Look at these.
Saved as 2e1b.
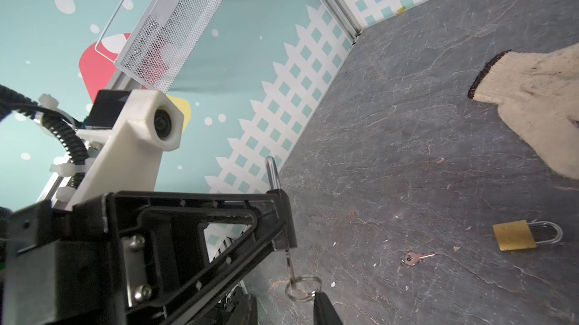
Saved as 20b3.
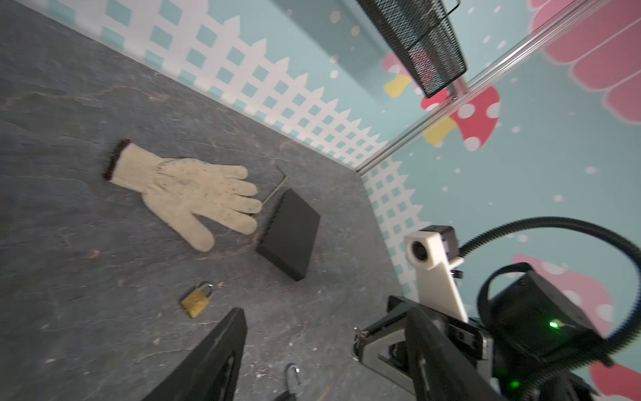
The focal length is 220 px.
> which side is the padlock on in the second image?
Left
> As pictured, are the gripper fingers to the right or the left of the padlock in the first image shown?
Left
